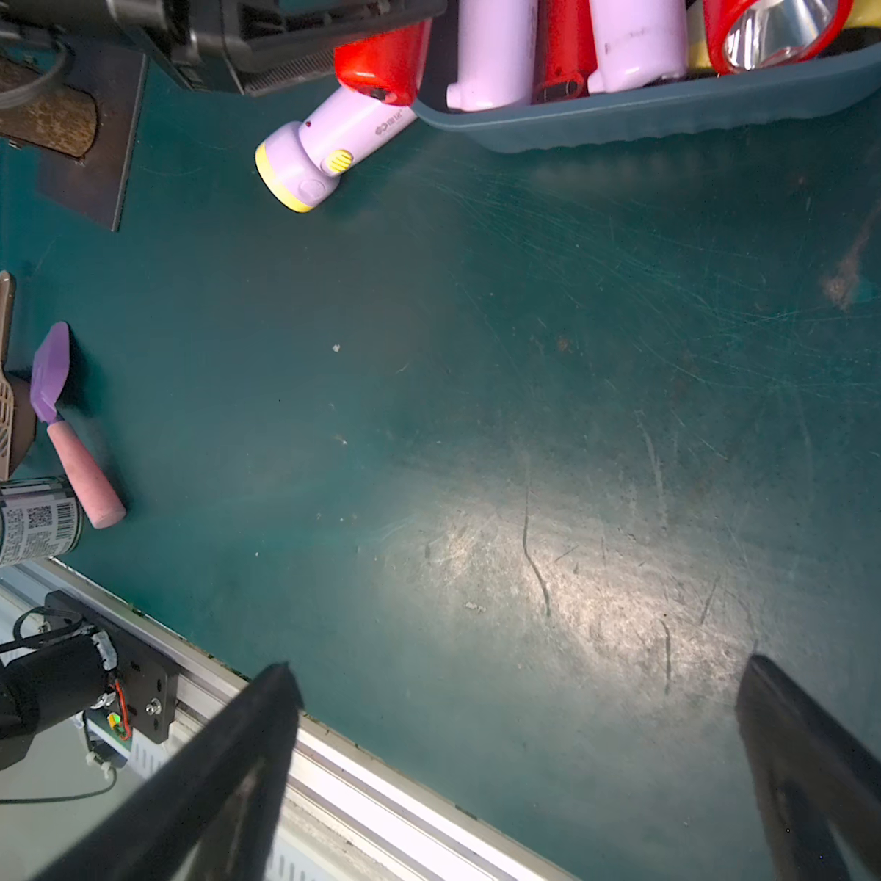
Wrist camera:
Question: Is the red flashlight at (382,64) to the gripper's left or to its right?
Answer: Left.

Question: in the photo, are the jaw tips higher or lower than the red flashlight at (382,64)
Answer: Lower.

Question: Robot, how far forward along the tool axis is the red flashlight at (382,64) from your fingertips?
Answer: About 18.8cm.

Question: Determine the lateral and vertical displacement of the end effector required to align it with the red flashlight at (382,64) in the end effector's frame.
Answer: Left: 5.1cm, then up: 12.2cm.

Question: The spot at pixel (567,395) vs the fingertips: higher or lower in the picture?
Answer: Higher.

